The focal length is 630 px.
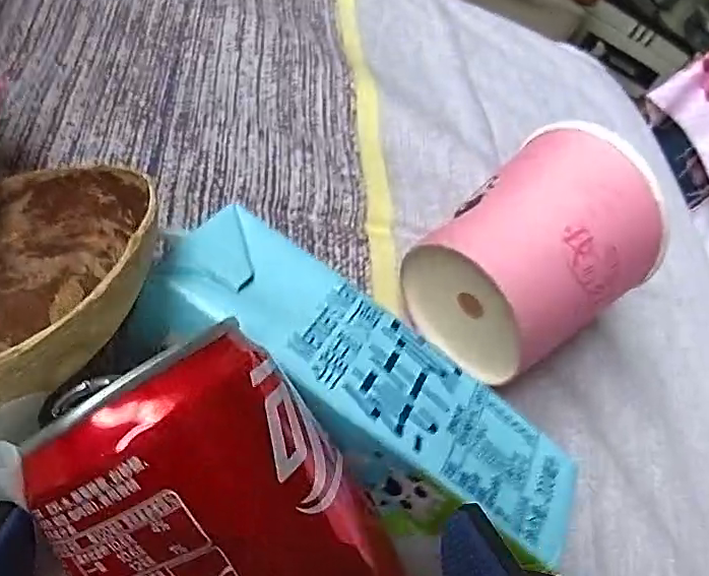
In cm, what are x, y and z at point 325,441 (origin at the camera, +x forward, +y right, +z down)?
(11.5, -0.5, 2.9)

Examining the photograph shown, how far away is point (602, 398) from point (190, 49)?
0.770 ft

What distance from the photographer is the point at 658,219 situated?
0.691 feet

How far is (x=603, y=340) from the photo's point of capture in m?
0.27

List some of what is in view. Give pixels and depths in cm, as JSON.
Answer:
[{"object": "red can", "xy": [242, 567], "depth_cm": 9.1}]

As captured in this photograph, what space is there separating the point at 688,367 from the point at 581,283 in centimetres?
14.5

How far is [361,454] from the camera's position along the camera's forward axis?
137 millimetres

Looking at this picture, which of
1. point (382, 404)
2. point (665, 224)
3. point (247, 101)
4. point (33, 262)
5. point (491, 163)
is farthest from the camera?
point (491, 163)

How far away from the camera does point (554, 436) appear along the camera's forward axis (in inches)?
8.83

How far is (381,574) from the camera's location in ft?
0.35

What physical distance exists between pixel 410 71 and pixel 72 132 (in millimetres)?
182

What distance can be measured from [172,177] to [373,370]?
0.11 metres

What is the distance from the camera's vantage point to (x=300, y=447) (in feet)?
0.34

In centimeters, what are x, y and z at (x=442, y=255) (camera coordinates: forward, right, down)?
(19.4, 2.7, -1.0)

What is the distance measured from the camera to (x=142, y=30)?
259 millimetres

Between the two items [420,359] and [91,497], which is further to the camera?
[420,359]

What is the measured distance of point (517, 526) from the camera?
13.9 cm
